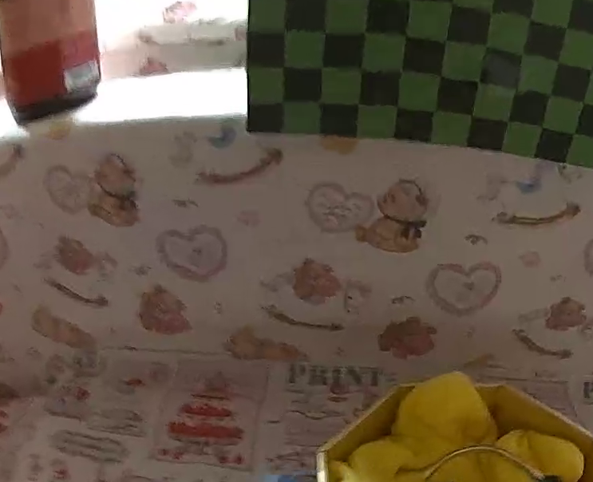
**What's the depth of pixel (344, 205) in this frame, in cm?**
21 centimeters

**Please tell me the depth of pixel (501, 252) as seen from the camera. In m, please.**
0.22 meters

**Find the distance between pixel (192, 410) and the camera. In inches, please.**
10 inches

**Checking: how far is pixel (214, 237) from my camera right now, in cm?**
23 centimeters

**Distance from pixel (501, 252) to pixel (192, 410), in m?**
0.18 meters

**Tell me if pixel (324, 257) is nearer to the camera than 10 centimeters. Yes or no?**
no

